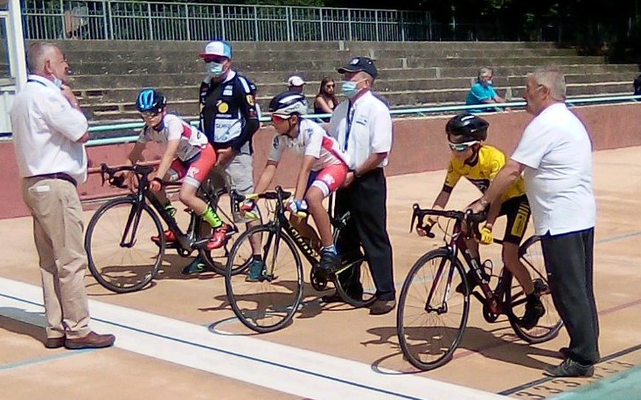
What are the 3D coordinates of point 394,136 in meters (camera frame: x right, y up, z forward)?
(1.13, 0.96, 14.93)

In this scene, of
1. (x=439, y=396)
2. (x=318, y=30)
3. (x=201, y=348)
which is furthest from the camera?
(x=318, y=30)

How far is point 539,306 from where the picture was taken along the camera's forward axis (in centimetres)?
623

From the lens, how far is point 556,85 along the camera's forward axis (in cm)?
558

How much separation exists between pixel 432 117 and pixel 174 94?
5.14 metres

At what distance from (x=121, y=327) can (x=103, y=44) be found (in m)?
14.3

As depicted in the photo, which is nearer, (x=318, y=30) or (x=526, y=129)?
(x=526, y=129)

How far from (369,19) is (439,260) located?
22.8m

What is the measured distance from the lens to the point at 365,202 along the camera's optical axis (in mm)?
7064

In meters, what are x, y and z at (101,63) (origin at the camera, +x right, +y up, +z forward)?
(-4.23, 2.65, 19.03)

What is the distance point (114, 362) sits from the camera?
238 inches

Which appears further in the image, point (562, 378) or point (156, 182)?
point (156, 182)

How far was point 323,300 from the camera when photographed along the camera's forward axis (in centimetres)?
751

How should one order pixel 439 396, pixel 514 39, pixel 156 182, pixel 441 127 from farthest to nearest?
pixel 514 39
pixel 441 127
pixel 156 182
pixel 439 396

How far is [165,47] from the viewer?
21345 millimetres

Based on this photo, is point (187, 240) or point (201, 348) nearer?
point (201, 348)

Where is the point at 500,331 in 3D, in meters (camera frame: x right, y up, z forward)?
(1.22, -0.89, 6.69)

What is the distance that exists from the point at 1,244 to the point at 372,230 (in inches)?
180

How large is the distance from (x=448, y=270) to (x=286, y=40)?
20.1 meters

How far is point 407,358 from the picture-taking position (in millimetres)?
5740

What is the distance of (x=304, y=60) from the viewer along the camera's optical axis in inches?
904

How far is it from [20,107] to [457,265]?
112 inches

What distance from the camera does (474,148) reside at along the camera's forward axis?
20.1 ft
